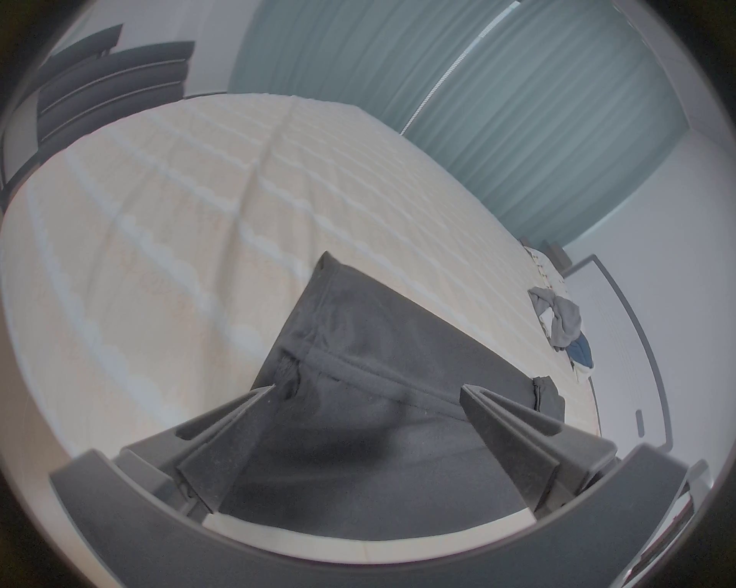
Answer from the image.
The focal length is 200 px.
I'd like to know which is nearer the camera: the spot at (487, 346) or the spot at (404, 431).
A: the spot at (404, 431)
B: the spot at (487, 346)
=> A
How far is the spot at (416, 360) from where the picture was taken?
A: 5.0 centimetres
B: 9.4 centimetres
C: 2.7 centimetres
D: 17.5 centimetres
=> D
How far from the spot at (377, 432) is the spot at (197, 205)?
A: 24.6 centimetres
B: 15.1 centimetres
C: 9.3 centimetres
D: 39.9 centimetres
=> A
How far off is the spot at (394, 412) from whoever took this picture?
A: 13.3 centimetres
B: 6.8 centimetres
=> A
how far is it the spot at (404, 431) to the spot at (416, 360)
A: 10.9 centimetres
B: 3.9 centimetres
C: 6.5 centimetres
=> C
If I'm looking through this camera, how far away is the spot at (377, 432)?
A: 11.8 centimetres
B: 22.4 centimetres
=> A
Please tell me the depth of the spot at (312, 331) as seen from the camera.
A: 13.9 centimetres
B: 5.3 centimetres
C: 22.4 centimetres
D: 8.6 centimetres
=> A
